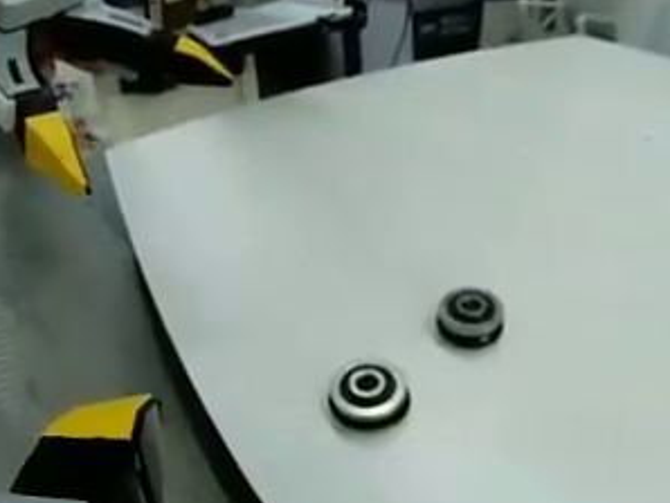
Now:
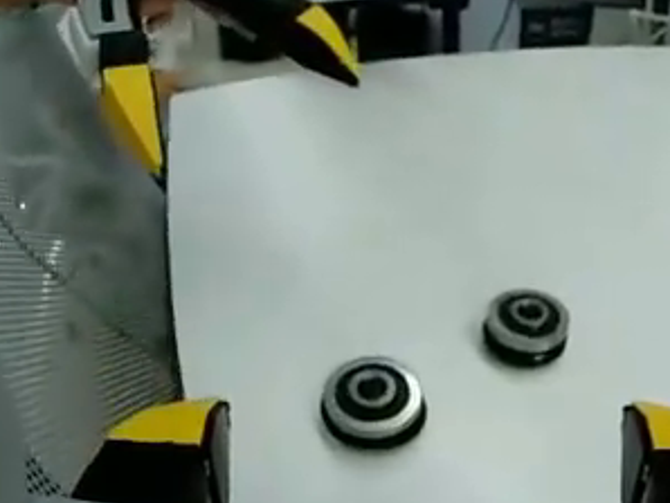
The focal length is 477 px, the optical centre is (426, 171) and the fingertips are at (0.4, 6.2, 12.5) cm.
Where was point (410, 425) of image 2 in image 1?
[400, 408]
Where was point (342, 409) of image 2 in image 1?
[346, 401]
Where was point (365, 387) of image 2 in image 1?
[361, 382]
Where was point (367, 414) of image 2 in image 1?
[366, 402]
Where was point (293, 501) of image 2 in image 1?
[325, 481]
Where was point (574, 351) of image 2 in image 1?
[512, 331]
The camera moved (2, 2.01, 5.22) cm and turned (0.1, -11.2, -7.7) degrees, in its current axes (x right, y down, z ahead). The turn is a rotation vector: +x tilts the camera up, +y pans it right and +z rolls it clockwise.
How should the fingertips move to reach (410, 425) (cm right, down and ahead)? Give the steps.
Match in image 1: (400, 408)
Lens distortion: too large to triangulate
Estimated depth ≈ 17.3 cm
Right of the camera ≈ -0.6 cm
Down from the camera ≈ 10.3 cm
From the fingertips = (right, down, depth) − fingertips = (-0.6, 10.3, 17.3) − (0.4, 6.2, 12.5) = (-1.0, 4.1, 4.8) cm
Would closing now pinch that exact spot? no
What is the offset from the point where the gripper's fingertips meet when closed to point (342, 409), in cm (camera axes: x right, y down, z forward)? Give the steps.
Match in image 1: (346, 401)
Lens distortion: too large to triangulate
Estimated depth ≈ 17.2 cm
Right of the camera ≈ -3.4 cm
Down from the camera ≈ 9.6 cm
From the fingertips = (right, down, depth) − fingertips = (-3.4, 9.6, 17.2) − (0.4, 6.2, 12.5) = (-3.8, 3.4, 4.7) cm
Would closing now pinch that exact spot? no
